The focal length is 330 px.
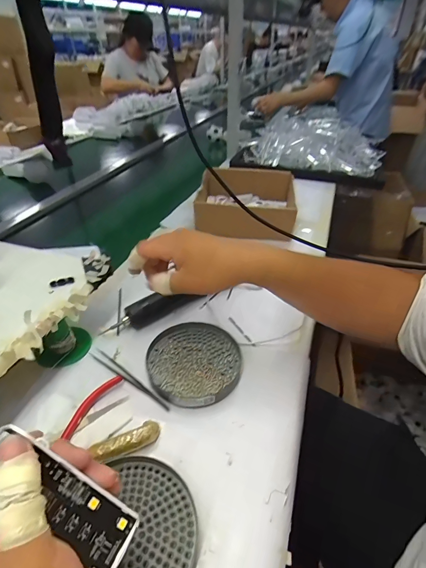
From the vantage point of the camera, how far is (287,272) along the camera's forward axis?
1.153ft

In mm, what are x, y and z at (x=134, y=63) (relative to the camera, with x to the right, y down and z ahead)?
(-520, -1462, 2166)

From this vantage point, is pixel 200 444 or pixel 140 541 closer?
pixel 140 541

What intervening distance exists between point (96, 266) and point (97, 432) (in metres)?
0.195

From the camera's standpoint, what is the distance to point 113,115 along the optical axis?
1522 mm

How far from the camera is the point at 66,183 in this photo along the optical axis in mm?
1198

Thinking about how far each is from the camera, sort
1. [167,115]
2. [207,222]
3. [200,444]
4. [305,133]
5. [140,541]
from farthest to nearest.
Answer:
1. [167,115]
2. [305,133]
3. [207,222]
4. [200,444]
5. [140,541]

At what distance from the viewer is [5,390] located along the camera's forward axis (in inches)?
14.81

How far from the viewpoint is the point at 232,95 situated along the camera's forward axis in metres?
0.942

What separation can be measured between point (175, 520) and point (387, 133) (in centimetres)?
270.4

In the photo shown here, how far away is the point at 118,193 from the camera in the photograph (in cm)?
144.9

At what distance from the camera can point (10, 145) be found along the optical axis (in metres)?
1.146

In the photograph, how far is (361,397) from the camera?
1158mm

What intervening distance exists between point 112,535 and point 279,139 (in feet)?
3.426

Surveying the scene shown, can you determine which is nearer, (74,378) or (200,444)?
(200,444)

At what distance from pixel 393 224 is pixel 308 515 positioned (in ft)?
4.332

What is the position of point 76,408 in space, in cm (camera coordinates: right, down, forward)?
(-15.0, 13.7, 36.0)

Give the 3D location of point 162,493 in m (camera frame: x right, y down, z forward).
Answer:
(-0.044, 0.183, 0.286)

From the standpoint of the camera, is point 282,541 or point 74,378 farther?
point 74,378

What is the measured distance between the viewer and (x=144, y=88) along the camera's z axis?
212.0 cm

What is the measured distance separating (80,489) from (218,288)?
0.680 feet

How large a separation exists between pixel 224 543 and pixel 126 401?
0.539 feet

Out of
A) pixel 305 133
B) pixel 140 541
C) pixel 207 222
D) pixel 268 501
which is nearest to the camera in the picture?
pixel 140 541
